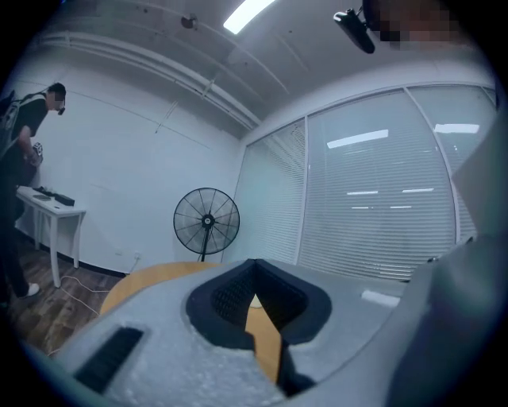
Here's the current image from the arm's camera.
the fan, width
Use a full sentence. Width-wise, the fan comes in at 0.77 metres.
